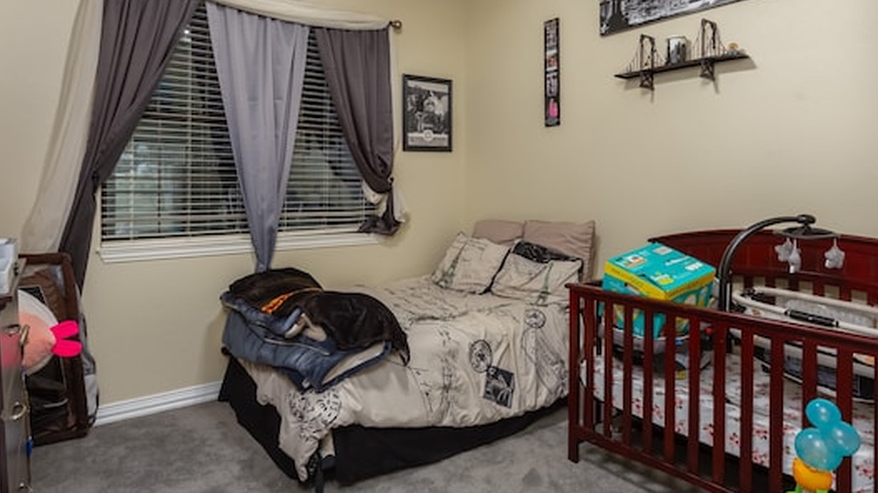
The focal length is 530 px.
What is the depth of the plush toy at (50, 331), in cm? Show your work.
Edges: (29, 293), (29, 374)
Physical span ~ 29.1 cm
Apparent span = 374 - 293 = 81 px
Distance = focal length * physical span / apparent span = 530 * 29.1 / 81 = 190.4 cm
